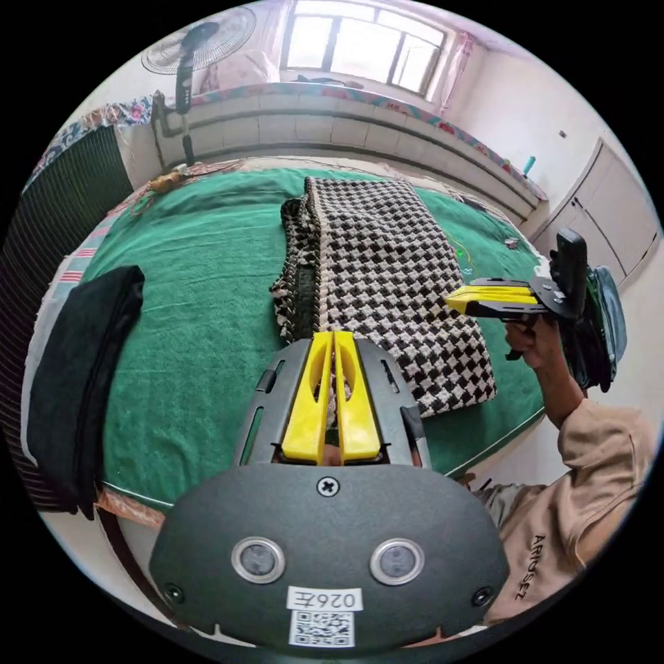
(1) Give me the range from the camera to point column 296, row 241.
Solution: 30.1 cm
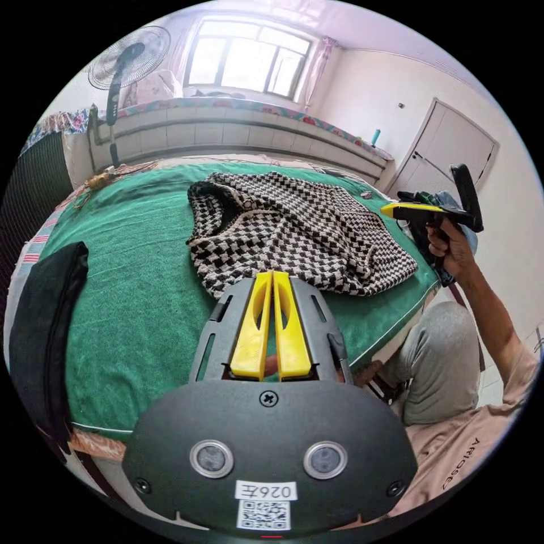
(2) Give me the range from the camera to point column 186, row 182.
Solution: 40.4 cm
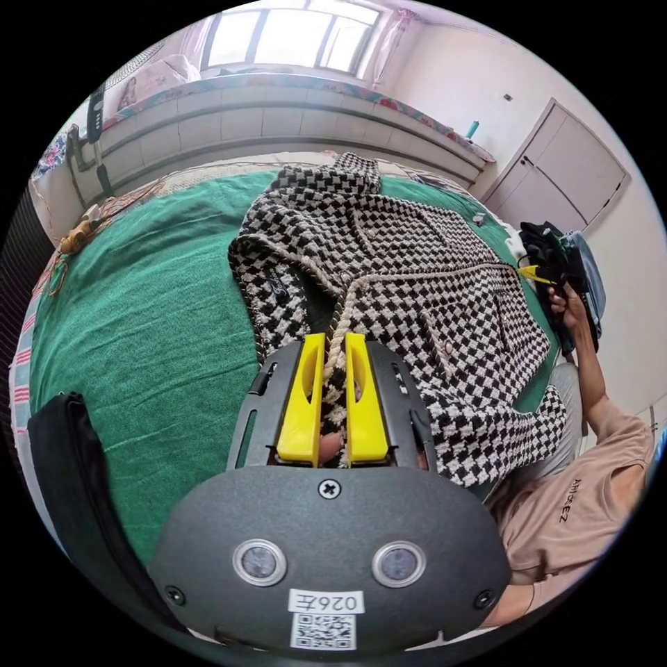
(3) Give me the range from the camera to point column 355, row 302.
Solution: 21.5 cm
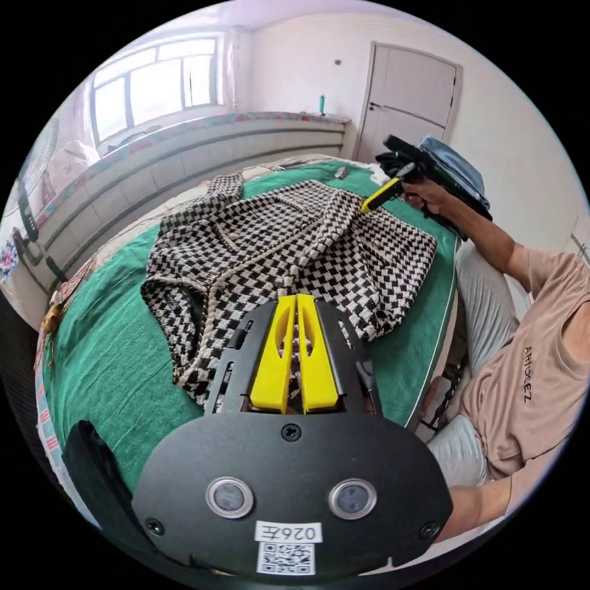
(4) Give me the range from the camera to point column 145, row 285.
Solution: 24.5 cm
